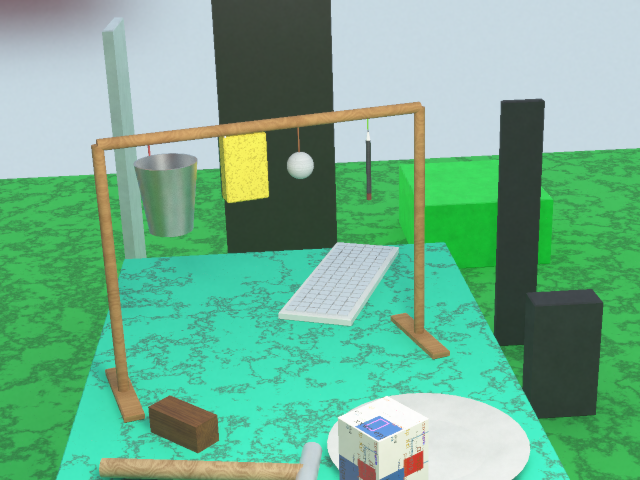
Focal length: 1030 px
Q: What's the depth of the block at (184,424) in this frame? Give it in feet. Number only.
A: 4.5
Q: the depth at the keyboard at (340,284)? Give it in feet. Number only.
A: 6.1
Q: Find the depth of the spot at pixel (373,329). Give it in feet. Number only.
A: 5.7
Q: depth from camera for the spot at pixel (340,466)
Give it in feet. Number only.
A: 3.6
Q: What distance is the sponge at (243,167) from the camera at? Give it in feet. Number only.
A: 4.9
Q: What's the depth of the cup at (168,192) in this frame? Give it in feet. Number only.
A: 4.5
